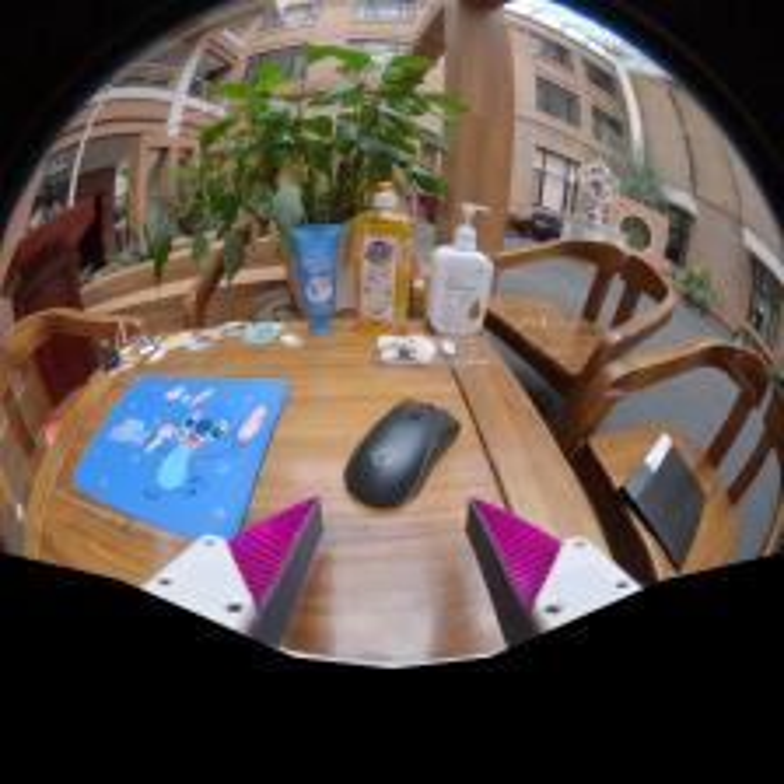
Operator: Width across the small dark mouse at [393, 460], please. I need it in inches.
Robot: about 2.2 in
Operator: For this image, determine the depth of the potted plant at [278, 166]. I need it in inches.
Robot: about 23.1 in
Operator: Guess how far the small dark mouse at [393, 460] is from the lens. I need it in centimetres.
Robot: about 22.9 cm
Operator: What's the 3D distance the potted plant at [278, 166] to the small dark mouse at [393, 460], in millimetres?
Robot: about 785 mm
